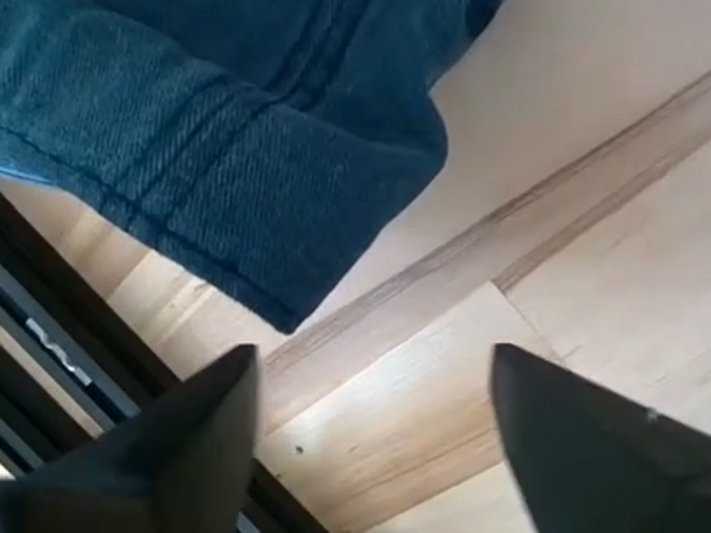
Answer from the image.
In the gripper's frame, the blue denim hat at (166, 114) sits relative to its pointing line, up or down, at 4.8 centimetres up.
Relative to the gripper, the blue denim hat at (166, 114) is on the left.
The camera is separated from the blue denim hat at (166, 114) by 9.7 centimetres.
